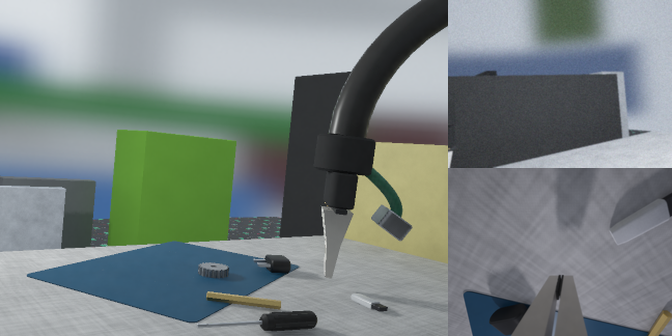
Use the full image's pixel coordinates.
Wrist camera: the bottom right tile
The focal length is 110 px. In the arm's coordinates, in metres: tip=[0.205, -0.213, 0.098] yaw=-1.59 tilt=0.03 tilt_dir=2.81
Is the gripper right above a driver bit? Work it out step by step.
Driver bit: at (657, 328)
Spot straight below the gripper: (563, 267)
Offset right in the image ≈ 0.109 m
Offset up in the image ≈ -0.084 m
Image right, in the arm's axes = (cos(yaw), sin(yaw)) = (cos(-1.59), sin(-1.59)) = (-0.019, -1.000)
Image up, in the arm's axes = (-sin(yaw), cos(yaw)) = (1.000, -0.019)
Move = offset right × image right + offset up × image up = 0.109 × (-0.019, -1.000) + (-0.084) × (1.000, -0.019) = (-0.086, -0.107) m
Target = tip + move = (0.205, -0.213) + (-0.086, -0.107) = (0.119, -0.320) m
Length of the move = √((-0.086)² + (-0.107)²) = 0.137 m
Lined up (within 0.02 m)? 0.137 ≥ 0.02, so no
